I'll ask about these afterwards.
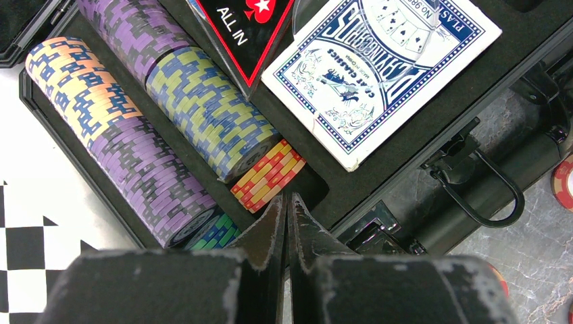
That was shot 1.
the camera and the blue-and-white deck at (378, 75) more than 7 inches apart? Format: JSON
{"value": false}
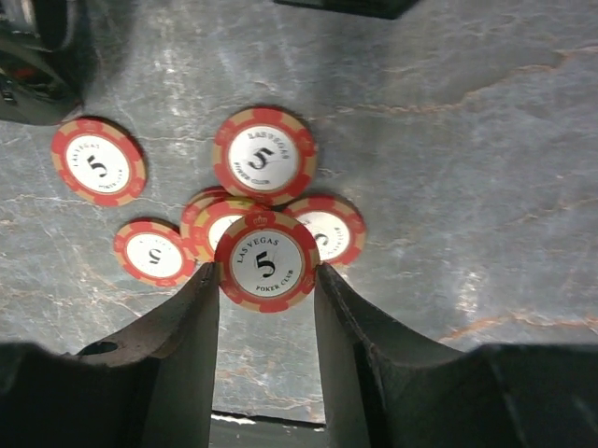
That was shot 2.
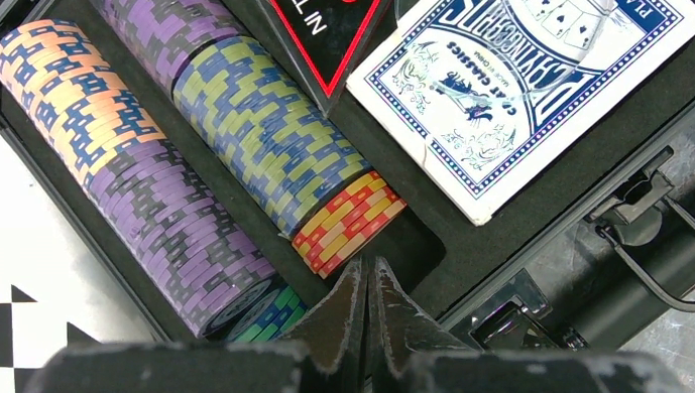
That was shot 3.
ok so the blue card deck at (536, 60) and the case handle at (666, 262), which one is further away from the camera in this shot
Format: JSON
{"value": "case handle"}
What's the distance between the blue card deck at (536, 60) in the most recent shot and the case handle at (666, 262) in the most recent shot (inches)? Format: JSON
{"value_in": 3.6}
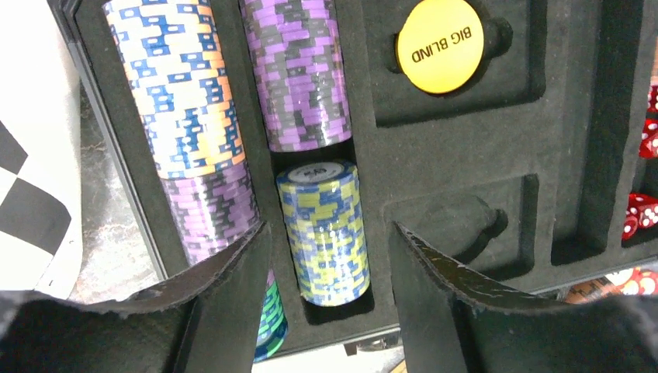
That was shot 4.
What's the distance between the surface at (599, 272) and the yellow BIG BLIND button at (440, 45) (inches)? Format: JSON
{"value_in": 7.2}
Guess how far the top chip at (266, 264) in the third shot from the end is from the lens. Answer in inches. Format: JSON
{"value_in": 5.7}
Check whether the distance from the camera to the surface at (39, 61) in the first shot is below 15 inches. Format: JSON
{"value": true}
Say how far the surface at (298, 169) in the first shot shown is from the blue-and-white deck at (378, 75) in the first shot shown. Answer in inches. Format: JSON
{"value_in": 2.3}
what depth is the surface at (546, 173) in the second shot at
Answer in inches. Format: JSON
{"value_in": 6.1}
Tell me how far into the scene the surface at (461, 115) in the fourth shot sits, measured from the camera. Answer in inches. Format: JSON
{"value_in": 6.6}
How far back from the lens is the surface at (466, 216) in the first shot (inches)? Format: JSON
{"value_in": 6.4}
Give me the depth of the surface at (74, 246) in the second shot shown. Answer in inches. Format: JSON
{"value_in": 7.5}
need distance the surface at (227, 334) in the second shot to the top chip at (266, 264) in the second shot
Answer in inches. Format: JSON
{"value_in": 3.6}
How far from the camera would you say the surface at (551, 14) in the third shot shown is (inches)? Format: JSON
{"value_in": 5.1}
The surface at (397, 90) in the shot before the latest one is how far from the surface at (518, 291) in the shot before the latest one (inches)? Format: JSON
{"value_in": 3.1}
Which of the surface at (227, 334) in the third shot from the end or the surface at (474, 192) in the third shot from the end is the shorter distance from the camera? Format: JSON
{"value": "surface at (474, 192) in the third shot from the end"}
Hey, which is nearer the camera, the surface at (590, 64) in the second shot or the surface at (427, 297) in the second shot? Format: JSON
{"value": "surface at (590, 64) in the second shot"}
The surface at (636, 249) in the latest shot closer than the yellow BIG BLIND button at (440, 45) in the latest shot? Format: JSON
{"value": false}
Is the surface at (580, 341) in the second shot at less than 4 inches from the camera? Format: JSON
{"value": false}
